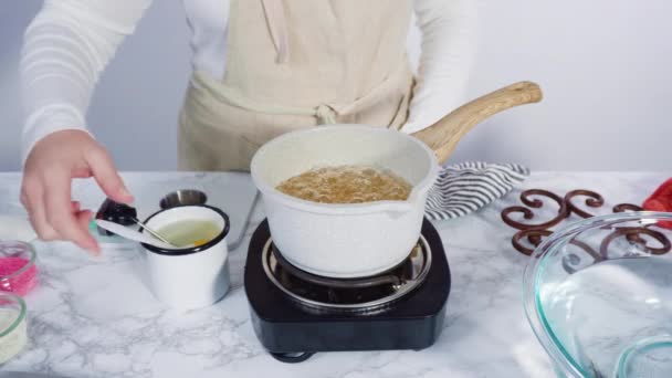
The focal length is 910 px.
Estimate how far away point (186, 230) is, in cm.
92.3
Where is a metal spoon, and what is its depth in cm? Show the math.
Position in the image: (133, 234)
Edge pixels: (96, 221), (176, 249)
Size in the image = √((176 − 96)² + (249 − 221)²) = 85 px
Real size ≈ 8.1 cm
Distance from the camera = focal length × real size / size in the image = 910 × 8.1 / 85 = 86.7 cm
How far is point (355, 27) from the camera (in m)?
1.14
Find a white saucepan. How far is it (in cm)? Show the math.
Position in the image: (364, 221)
Edge pixels: (273, 239), (538, 88)
Size in the image = √((538 − 273)² + (239 − 88)²) = 305 px
Real size ≈ 27.9 cm
Distance from the camera = focal length × real size / size in the image = 910 × 27.9 / 305 = 83.2 cm
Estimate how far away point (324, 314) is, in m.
0.82
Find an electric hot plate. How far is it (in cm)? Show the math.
Position in the image: (346, 302)
Edge pixels: (251, 306), (445, 300)
Size in the image = √((445 − 251)² + (306 − 300)²) = 194 px
Real size ≈ 17.9 cm
Distance from the camera = focal length × real size / size in the image = 910 × 17.9 / 194 = 84.0 cm
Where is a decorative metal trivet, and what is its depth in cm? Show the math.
Position in the image: (566, 211)
Edge pixels: (502, 211), (668, 240)
Size in the image = √((668 − 502)² + (240 − 211)²) = 169 px
Real size ≈ 18.5 cm
Distance from the camera = focal length × real size / size in the image = 910 × 18.5 / 169 = 99.6 cm
